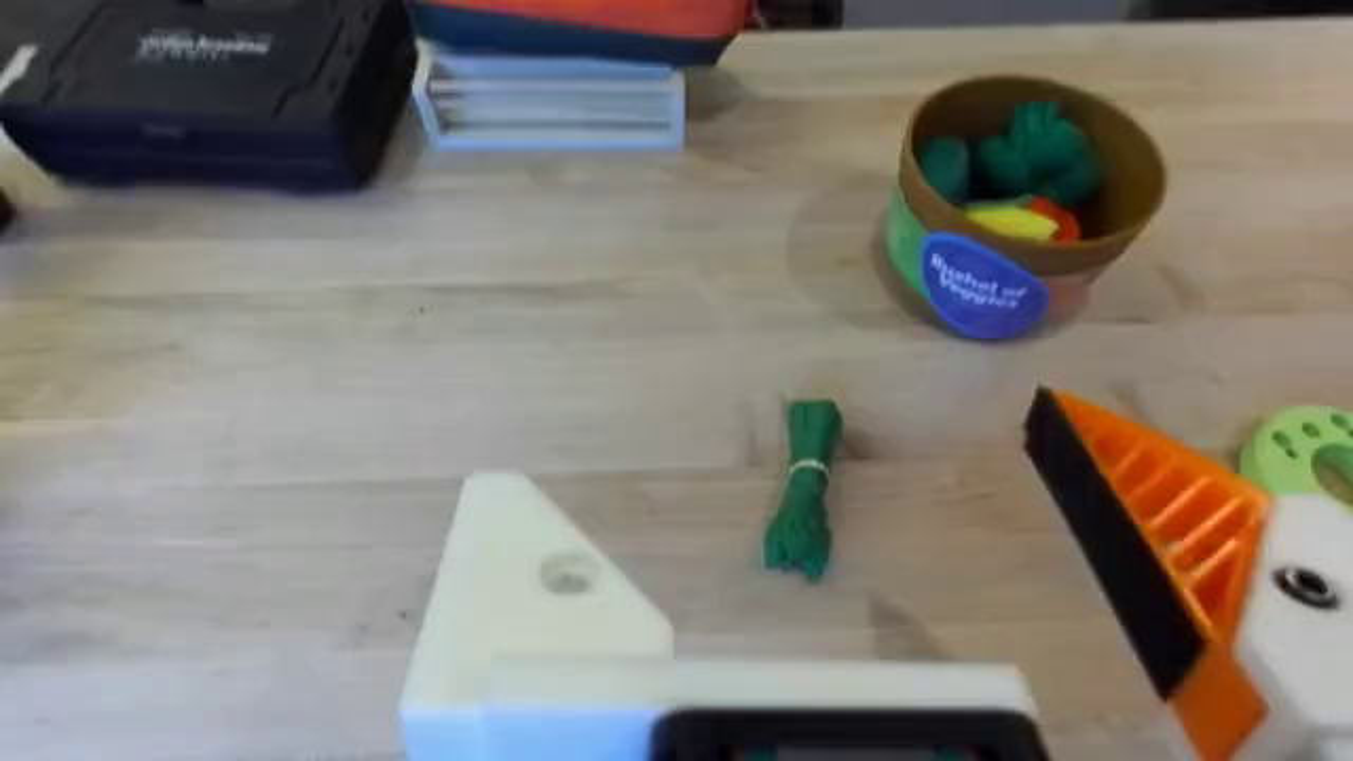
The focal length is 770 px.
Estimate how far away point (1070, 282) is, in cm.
40.9
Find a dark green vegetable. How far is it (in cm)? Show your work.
Position in the image: (804, 487)
Endpoints: (795, 572), (808, 399)
Size in the image = sqrt((808 - 795)^2 + (572 - 399)^2) = 173 px
Physical size ≈ 9.3 cm
Depth = focal length * physical size / size in the image = 770 * 9.3 / 173 = 41.4 cm
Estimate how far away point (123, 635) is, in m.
0.376
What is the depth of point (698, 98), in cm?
59.6
